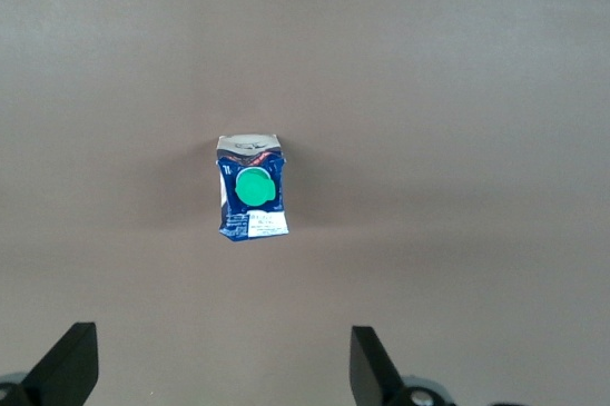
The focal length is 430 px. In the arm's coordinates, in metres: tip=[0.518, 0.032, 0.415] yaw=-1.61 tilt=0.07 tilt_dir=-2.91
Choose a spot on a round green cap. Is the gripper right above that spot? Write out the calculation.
Round green cap: pixel (255, 188)
Spot straight below the gripper: (237, 199)
Error right in the picture ≈ 0.017 m
Error up in the picture ≈ 0.012 m
Picture right, in the arm's axes = (cos(yaw), sin(yaw)) = (cos(-1.61), sin(-1.61)) = (-0.039, -0.999)
Picture up, in the arm's axes = (-sin(yaw), cos(yaw)) = (0.999, -0.039)
Move = error right × picture right + error up × picture up = 0.017 × (-0.039, -0.999) + 0.012 × (0.999, -0.039) = (0.011, -0.017) m
Goal = tip + move = (0.518, 0.032) + (0.011, -0.017) = (0.529, 0.015) m
Distance to move = √(0.011² + (-0.017)²) = 0.02025 m
Lined up (within 0.02 m)? 0.02025 ≥ 0.02, so no
